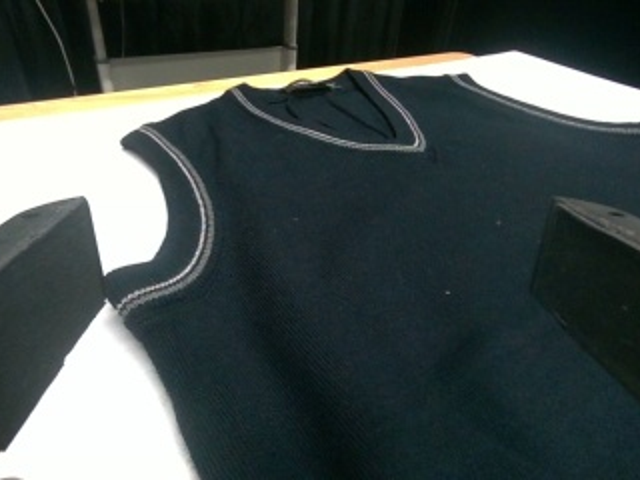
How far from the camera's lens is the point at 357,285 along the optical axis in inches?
8.11

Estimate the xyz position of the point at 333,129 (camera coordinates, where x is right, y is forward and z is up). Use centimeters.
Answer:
(1.0, 36.0, 9.2)

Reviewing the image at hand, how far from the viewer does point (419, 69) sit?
0.56 metres

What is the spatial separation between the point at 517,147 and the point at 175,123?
273 mm

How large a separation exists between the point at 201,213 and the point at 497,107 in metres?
0.32

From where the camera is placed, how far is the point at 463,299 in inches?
8.13

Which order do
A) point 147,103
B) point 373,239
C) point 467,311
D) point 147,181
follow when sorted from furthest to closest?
point 147,103, point 147,181, point 373,239, point 467,311

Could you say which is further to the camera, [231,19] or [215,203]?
[231,19]

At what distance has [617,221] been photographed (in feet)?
0.26

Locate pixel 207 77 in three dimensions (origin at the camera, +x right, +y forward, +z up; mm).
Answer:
(-441, 1657, 635)

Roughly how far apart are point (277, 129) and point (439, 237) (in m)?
0.17

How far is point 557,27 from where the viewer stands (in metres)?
1.10

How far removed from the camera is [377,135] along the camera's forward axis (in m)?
0.36

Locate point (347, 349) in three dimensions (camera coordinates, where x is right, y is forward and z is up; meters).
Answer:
(0.010, 0.172, -0.043)

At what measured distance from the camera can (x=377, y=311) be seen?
0.19 meters

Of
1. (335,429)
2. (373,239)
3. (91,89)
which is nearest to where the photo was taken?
(335,429)

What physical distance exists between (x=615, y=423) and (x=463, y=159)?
0.668ft

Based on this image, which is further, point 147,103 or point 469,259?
point 147,103

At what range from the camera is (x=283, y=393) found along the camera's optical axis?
15.5 cm

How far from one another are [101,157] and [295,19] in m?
1.65

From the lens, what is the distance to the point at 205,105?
37.7 cm

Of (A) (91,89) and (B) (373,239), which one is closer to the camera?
(B) (373,239)

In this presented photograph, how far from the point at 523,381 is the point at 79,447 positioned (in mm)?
162
